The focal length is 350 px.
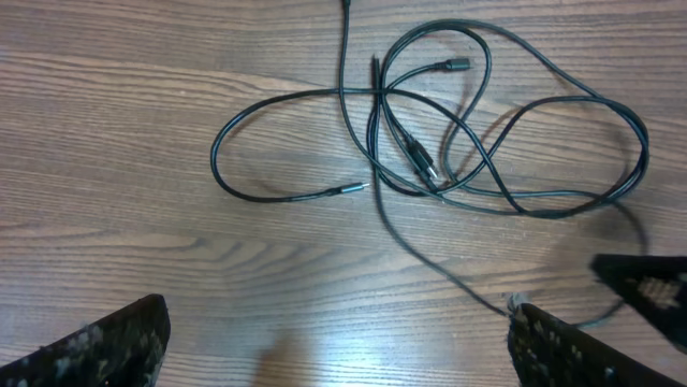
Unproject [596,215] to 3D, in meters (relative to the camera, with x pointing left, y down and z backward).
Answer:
(-0.262, 0.022, -0.360)

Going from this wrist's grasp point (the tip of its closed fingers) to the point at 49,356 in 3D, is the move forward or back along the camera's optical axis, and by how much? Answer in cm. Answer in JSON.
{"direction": "back", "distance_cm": 3.4}

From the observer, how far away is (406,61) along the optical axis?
1.112ft

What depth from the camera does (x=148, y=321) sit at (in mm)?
85

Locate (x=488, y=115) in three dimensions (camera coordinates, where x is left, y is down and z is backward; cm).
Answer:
(-14.4, -7.8, -34.7)

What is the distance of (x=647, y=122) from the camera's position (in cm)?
35.4

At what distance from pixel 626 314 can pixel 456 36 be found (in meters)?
0.344

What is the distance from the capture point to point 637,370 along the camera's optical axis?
61 millimetres

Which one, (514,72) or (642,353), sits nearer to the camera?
(514,72)

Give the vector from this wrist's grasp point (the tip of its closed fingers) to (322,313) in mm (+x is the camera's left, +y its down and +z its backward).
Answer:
(22, 88, -261)

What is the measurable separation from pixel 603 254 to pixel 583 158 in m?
0.104

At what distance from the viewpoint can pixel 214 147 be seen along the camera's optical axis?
0.337 meters

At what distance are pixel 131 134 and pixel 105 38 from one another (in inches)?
3.64

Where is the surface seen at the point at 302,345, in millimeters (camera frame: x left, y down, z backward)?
(44, 156, -358)

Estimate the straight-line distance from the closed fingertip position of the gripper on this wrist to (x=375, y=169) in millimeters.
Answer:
258

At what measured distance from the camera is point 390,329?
36.0 cm

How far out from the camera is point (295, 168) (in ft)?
1.125

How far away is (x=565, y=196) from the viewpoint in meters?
0.357

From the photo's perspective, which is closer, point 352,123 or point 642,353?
point 352,123

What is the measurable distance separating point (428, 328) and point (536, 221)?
15.6cm

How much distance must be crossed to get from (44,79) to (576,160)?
528 millimetres

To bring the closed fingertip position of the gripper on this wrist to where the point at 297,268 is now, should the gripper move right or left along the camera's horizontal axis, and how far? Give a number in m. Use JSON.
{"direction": "left", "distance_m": 0.046}

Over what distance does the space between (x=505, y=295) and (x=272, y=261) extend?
0.798 feet

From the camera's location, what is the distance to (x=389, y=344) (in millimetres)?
362
